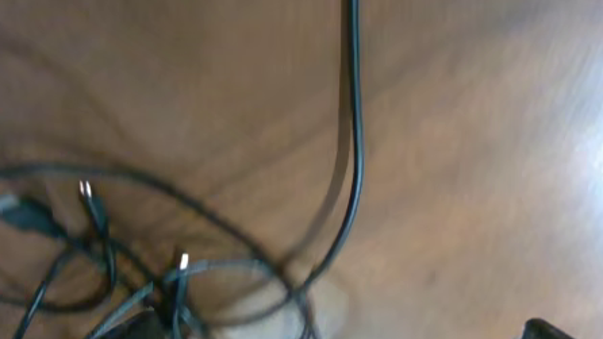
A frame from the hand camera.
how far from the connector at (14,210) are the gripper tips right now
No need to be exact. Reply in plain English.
Looks like 13 inches.
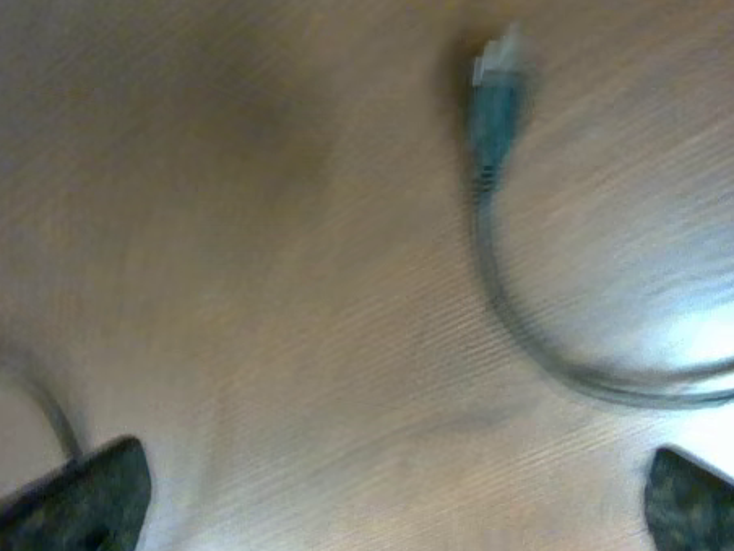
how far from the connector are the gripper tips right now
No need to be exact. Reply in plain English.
Looks like 6 inches.
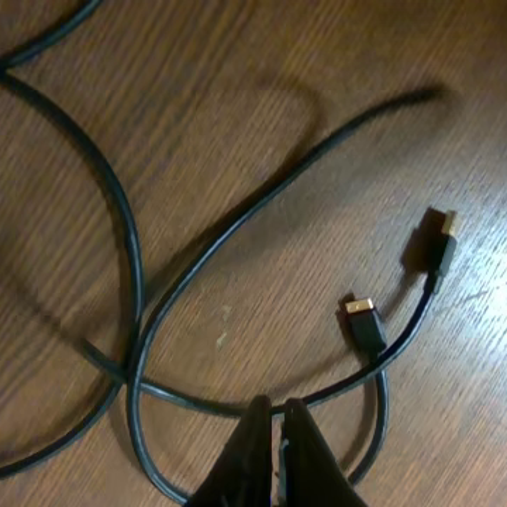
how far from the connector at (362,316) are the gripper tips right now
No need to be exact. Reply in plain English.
Looks like 5 inches.
